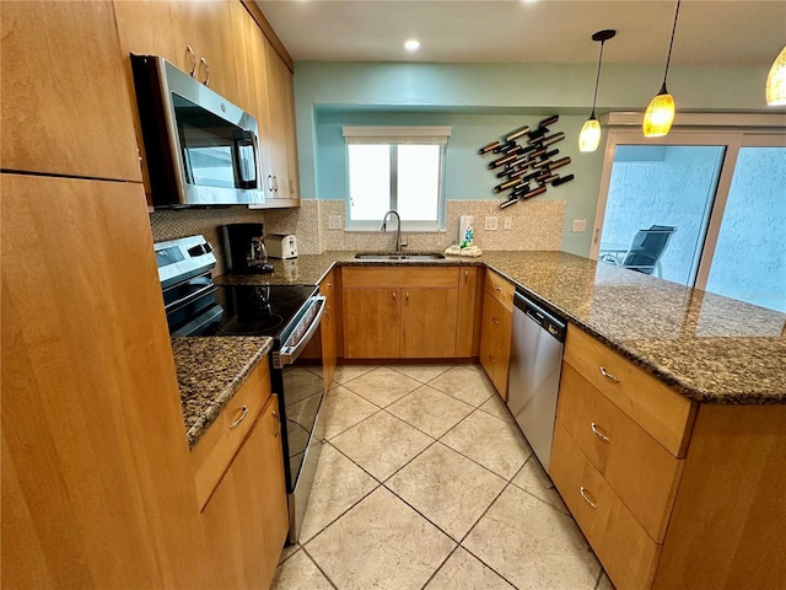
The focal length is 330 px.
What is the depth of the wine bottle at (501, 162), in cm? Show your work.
Edges: (487, 167), (515, 155)
Actual span ≈ 27.9 cm
Apparent span = √((515 − 487)² + (167 − 155)²) = 30 px
Distance from the camera = focal length × actual span / apparent span = 330 × 27.9 / 30 = 306.9 cm
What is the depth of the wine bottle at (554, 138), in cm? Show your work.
Edges: (541, 142), (564, 132)
Actual span ≈ 21.9 cm
Apparent span = √((564 − 541)² + (142 − 132)²) = 25 px
Distance from the camera = focal length × actual span / apparent span = 330 × 21.9 / 25 = 289.1 cm
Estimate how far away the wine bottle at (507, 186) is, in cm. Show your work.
Edges: (493, 191), (521, 179)
Actual span ≈ 27.0 cm
Apparent span = √((521 − 493)² + (191 − 179)²) = 30 px
Distance from the camera = focal length × actual span / apparent span = 330 × 27.0 / 30 = 297.0 cm
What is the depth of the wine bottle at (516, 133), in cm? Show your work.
Edges: (504, 140), (529, 127)
Actual span ≈ 24.8 cm
Apparent span = √((529 − 504)² + (140 − 127)²) = 28 px
Distance from the camera = focal length × actual span / apparent span = 330 × 24.8 / 28 = 292.3 cm
